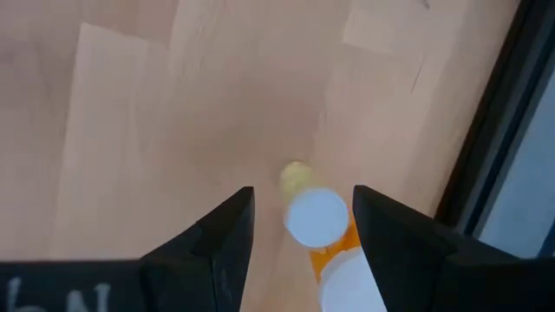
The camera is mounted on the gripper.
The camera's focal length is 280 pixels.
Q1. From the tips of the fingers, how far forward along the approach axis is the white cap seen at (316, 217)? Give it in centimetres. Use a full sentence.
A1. Measured along the approach axis, the fingertips are short of the white cap seen at (316, 217) by 1.0 centimetres.

